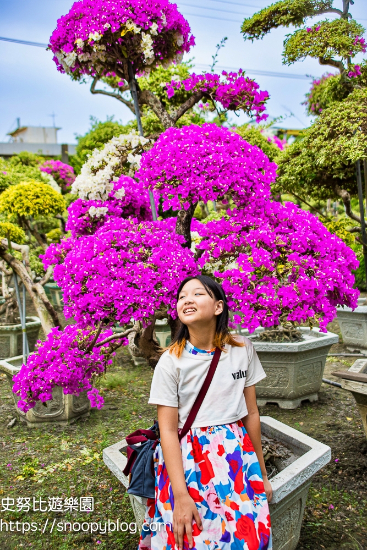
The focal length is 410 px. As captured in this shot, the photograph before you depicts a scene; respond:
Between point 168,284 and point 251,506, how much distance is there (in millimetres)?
852

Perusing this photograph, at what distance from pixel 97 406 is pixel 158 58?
6.19 feet

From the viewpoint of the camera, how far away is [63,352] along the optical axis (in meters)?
2.00

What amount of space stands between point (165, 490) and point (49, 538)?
1.18 m

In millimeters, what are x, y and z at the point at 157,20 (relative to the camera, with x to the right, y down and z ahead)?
(-126, -1245, 1984)

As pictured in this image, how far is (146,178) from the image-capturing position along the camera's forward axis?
1.84m

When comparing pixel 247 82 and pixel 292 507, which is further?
pixel 247 82

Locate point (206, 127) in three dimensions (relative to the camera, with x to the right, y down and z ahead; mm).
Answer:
(105, -671, 1847)

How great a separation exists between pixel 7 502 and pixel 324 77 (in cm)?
597

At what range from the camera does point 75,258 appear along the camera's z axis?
1746 millimetres

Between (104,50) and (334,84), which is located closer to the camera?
(104,50)

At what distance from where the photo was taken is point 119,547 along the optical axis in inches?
81.0

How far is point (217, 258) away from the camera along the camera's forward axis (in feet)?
6.24

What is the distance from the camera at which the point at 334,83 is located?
4.16 m

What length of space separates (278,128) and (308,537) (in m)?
17.9

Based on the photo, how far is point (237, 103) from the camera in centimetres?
223

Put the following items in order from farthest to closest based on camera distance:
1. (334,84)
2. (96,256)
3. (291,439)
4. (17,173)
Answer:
1. (17,173)
2. (334,84)
3. (291,439)
4. (96,256)

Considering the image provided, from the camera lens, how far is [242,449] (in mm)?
1462

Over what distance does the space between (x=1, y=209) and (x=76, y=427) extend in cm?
242

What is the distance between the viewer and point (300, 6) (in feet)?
11.0

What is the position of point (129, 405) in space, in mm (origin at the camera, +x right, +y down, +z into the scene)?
(-508, 1226, 3830)

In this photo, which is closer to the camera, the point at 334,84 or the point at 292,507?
the point at 292,507

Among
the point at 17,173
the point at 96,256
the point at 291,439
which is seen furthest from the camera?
the point at 17,173
